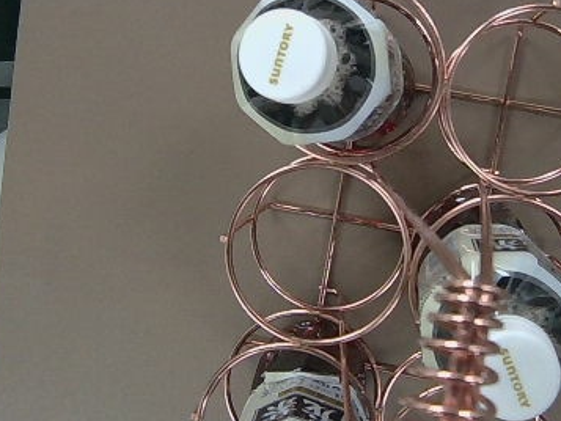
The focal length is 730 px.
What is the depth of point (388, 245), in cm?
45.2
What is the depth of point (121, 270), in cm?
46.6
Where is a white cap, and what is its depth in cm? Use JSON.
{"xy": [288, 54], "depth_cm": 26.3}
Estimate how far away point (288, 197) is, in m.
0.46
